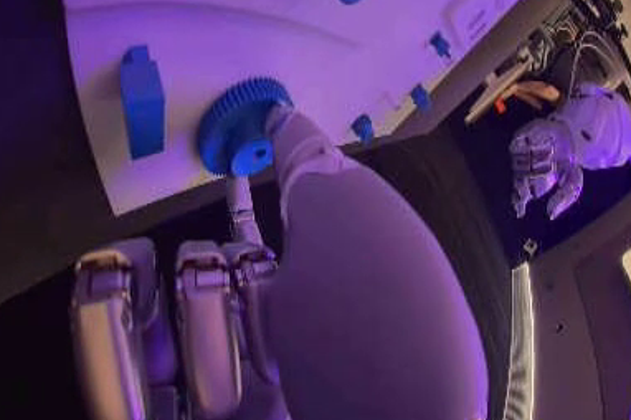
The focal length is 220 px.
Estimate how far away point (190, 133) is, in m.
0.109
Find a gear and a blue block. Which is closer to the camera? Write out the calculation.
Gear: pixel (240, 129), depth ~ 11.2 cm
Blue block: pixel (142, 100), depth ~ 5.2 cm
Compare the depths: 5.2 < 11.2
Closer to the camera: blue block
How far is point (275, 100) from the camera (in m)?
0.112
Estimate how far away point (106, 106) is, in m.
0.064
